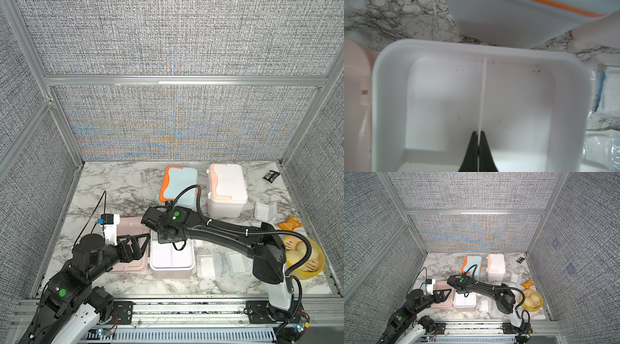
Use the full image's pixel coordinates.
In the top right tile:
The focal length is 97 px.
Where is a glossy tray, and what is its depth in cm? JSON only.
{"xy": [441, 96], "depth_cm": 9.9}
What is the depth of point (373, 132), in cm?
7.4
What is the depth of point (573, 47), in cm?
20.0
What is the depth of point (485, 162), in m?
0.06
